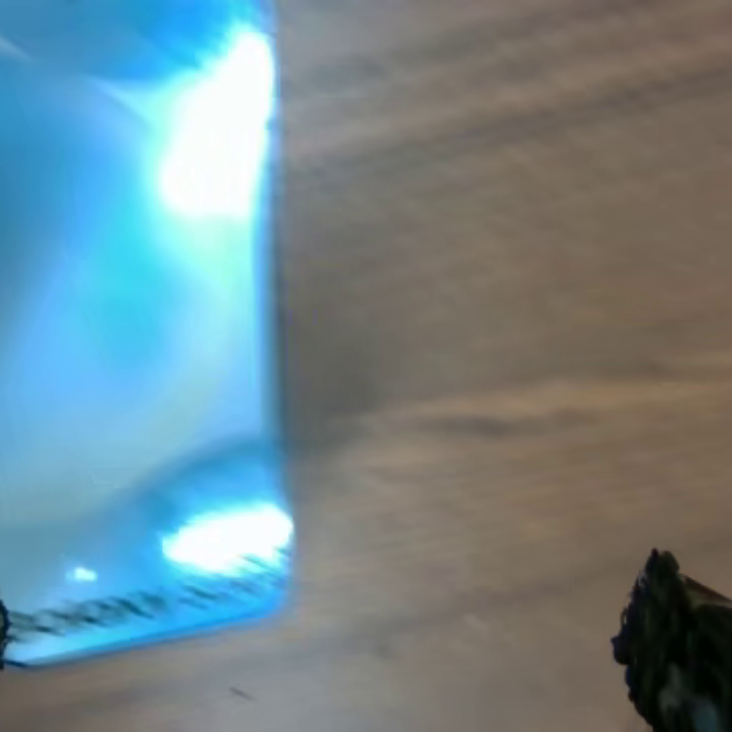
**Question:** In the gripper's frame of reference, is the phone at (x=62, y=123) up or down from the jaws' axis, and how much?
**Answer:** up by 5.9 cm

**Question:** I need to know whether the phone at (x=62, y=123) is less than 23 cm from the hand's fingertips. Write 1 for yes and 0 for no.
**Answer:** 1

